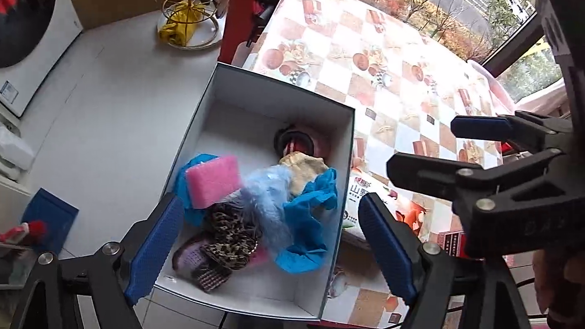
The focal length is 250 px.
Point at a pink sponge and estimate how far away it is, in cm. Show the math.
Position in the image: (211, 181)
Edges: (207, 161), (220, 200)
Span in pixels = sqrt((220 - 207)^2 + (200 - 161)^2) = 41 px
Actual span: about 4.3 cm
Distance = focal length * actual span / span in pixels = 250 * 4.3 / 41 = 26.2 cm
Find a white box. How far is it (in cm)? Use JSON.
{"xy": [243, 106], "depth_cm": 40.7}
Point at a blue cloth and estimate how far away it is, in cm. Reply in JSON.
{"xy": [305, 255], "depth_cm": 26.0}
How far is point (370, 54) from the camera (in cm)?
54.5
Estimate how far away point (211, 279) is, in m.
0.254
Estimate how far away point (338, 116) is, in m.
0.365
